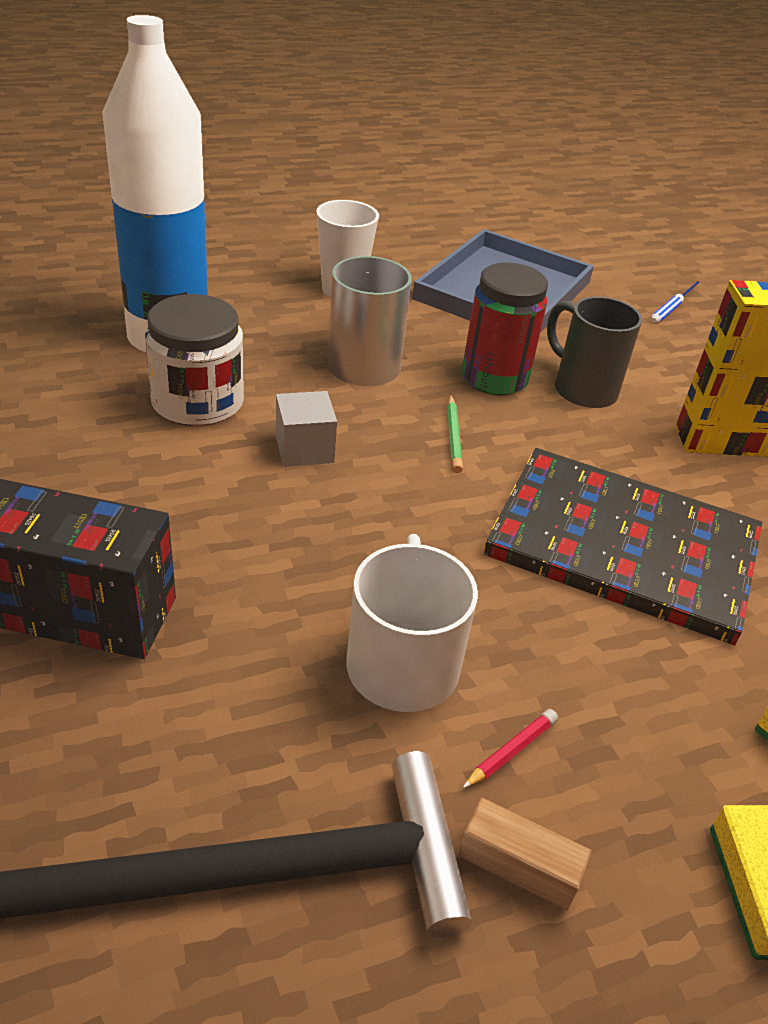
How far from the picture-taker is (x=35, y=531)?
0.633 metres

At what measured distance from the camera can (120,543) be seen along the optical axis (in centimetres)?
63.1

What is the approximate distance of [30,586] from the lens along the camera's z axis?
2.107 feet

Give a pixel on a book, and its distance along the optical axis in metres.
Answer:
(630, 544), 0.789 metres

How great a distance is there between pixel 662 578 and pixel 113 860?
0.472m

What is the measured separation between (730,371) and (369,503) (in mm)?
360

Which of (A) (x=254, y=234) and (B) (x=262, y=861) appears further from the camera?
(A) (x=254, y=234)

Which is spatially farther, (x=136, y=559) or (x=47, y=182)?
(x=47, y=182)

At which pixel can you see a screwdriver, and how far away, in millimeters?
(669, 306), 1126 millimeters

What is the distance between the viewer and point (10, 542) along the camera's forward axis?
2.043 ft

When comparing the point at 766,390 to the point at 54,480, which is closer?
the point at 54,480

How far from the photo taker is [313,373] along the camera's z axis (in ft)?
3.183

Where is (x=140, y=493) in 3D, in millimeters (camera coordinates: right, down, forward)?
(-213, -16, 806)

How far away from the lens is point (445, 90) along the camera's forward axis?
67.10 inches

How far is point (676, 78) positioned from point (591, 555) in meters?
1.518

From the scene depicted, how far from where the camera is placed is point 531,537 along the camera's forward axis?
784 mm

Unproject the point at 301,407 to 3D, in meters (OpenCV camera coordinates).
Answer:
(-0.075, -0.095, 0.841)

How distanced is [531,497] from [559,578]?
8.9cm

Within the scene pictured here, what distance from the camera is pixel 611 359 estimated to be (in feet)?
3.049
